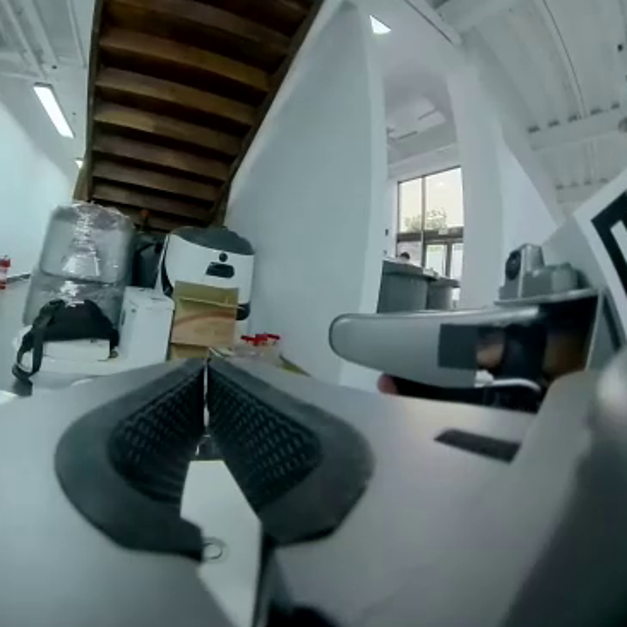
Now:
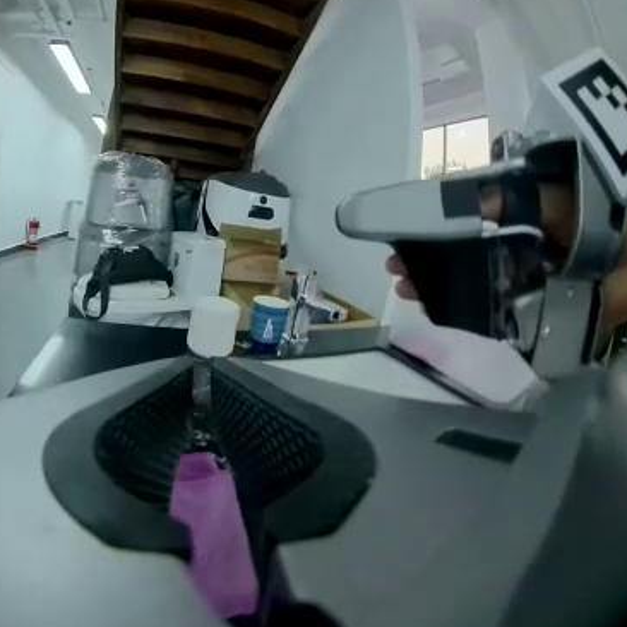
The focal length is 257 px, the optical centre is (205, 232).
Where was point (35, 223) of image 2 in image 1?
[5, 261]
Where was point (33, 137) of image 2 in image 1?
[12, 175]
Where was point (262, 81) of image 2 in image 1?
[233, 135]
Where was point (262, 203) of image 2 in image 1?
[222, 260]
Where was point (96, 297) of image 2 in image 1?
[30, 352]
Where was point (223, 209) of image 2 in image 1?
[180, 266]
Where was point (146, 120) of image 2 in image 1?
[118, 169]
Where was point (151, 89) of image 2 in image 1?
[123, 139]
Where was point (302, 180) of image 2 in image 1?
[267, 237]
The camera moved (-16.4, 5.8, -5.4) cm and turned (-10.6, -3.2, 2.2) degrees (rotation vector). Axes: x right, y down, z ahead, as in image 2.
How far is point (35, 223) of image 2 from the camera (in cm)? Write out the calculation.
Match in image 1: (5, 261)
Lens distortion: too large to triangulate
Estimated depth ≈ 319.4 cm
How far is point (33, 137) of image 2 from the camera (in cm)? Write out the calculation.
Match in image 1: (12, 175)
Lens distortion: too large to triangulate
Estimated depth ≈ 288.7 cm
